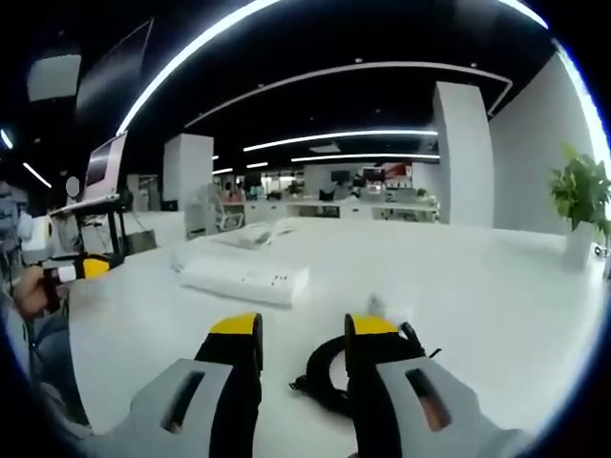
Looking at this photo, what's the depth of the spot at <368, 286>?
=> 0.291 meters or so.
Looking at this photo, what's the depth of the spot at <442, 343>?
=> 0.141 meters or so.
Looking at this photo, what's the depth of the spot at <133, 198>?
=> 3.588 meters or so.
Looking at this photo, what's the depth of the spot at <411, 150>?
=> 3.728 meters or so.
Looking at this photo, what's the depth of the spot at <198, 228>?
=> 3.494 meters or so.
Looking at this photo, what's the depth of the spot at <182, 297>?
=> 0.246 meters or so.
